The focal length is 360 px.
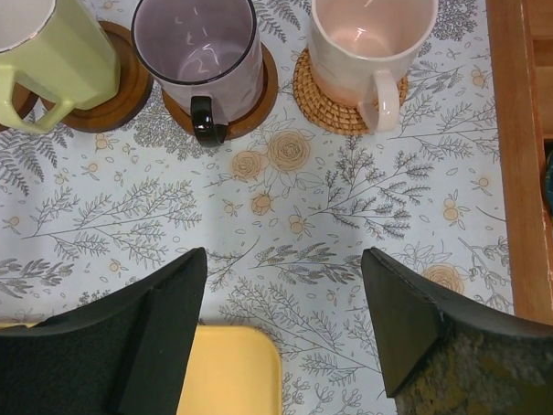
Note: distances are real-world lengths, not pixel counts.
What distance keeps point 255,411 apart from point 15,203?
292 millimetres

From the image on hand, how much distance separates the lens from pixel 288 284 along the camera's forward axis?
315 millimetres

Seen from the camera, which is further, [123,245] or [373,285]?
[123,245]

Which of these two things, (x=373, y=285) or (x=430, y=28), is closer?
(x=373, y=285)

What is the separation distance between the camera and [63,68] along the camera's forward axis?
0.262 m

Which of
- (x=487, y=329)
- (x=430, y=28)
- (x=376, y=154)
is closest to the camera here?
(x=487, y=329)

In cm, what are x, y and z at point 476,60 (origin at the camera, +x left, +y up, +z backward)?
(-19.1, 14.0, -33.5)

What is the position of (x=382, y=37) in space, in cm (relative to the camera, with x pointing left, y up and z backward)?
(-9.3, 14.9, -31.1)

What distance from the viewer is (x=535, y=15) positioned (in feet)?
1.100

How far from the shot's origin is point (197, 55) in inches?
12.89

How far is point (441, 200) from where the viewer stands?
31.8 cm

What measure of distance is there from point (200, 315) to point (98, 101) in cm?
21.1

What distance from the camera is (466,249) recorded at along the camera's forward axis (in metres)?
0.310

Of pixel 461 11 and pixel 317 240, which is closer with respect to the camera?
pixel 317 240

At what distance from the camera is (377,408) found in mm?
296

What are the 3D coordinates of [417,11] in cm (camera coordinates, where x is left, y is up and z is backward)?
(-10.3, 14.3, -25.8)

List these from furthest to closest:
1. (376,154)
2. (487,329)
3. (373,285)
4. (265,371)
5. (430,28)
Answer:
(376,154)
(265,371)
(430,28)
(373,285)
(487,329)

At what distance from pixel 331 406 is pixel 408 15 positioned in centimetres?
32.1

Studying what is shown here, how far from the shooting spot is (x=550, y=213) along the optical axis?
0.262 metres

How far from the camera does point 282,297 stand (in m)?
0.314

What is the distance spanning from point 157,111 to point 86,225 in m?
0.125

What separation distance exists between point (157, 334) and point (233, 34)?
0.278 metres

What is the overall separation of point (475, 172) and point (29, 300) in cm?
42.3
